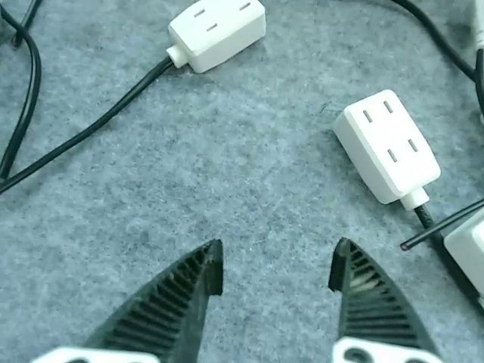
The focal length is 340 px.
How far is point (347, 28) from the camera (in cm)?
20.9
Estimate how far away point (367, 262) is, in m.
0.113
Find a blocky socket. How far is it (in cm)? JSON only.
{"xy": [387, 143], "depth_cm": 16.1}
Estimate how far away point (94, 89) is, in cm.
18.4
